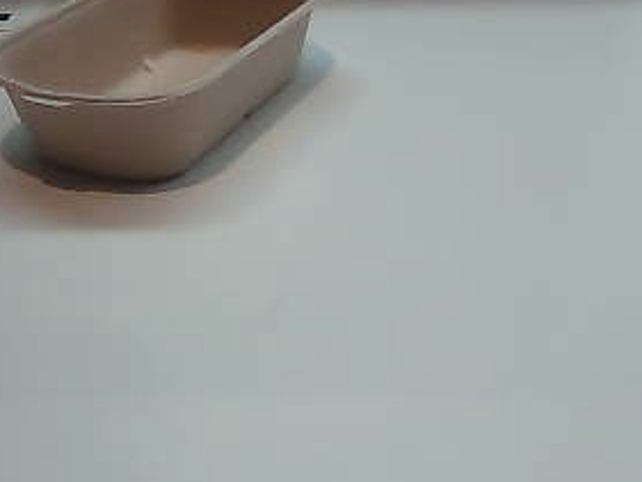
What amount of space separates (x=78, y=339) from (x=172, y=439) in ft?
0.21

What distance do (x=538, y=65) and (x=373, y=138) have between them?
127 millimetres

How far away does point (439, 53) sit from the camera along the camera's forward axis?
1.919 ft

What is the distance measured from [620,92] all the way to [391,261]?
0.20 m

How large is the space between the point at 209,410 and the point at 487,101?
0.26m

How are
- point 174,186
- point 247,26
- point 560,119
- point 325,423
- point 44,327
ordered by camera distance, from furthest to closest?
point 247,26 → point 560,119 → point 174,186 → point 44,327 → point 325,423

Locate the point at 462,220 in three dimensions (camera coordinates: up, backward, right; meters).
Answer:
(0.009, -0.435, 0.059)

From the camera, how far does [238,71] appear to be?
1.514ft

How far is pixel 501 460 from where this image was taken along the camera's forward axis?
0.32 meters

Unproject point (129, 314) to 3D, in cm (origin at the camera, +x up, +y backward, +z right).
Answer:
(-2.7, -38.1, -7.0)

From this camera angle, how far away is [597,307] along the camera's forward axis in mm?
383

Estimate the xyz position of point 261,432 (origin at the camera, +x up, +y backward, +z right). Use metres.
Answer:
(-0.060, -0.328, -0.019)

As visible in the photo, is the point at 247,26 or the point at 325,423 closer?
the point at 325,423

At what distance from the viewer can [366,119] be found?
1.690ft

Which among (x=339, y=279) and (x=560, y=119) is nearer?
(x=339, y=279)

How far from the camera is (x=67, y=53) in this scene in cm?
51.1

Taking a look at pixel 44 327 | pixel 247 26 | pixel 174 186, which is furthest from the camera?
pixel 247 26

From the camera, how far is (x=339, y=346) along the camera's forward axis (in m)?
0.36

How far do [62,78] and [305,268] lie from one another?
7.11 inches

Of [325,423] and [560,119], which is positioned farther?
[560,119]

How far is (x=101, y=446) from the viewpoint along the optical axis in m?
0.32

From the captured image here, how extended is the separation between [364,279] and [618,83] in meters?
0.23

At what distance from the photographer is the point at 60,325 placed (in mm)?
376
